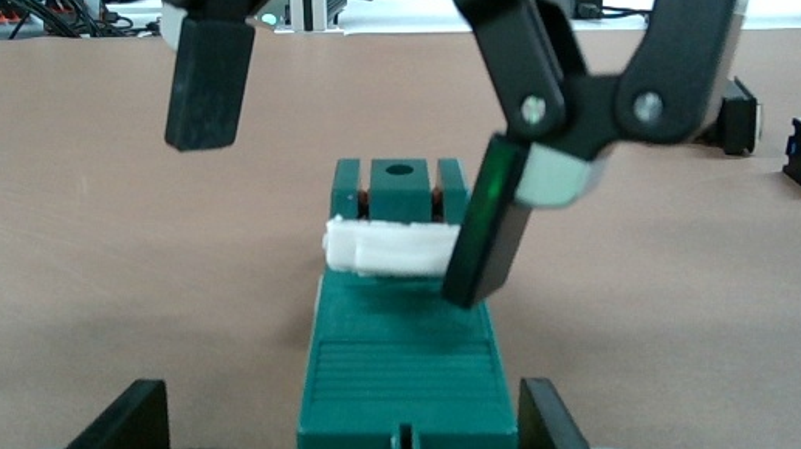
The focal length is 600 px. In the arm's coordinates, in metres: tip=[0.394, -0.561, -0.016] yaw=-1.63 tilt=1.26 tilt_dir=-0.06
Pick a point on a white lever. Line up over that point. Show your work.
White lever: at (386, 250)
Where the gripper would land: (345, 413)
Error right in the image ≈ 0.012 m
Error up in the image ≈ 0.004 m
Image right, in the arm's axes = (cos(yaw), sin(yaw)) = (cos(-1.63), sin(-1.63)) = (-0.059, -0.998)
Image up, in the arm's axes = (-sin(yaw), cos(yaw)) = (0.998, -0.059)
Move = error right × image right + error up × image up = 0.012 × (-0.059, -0.998) + 0.004 × (0.998, -0.059) = (0.003, -0.012) m
Target = tip + move = (0.394, -0.561) + (0.003, -0.012) = (0.397, -0.573) m
Length of the move = √(0.003² + (-0.012)²) = 0.012 m
Lined up before moving (within 0.02 m)? 0.012 < 0.02, so yes
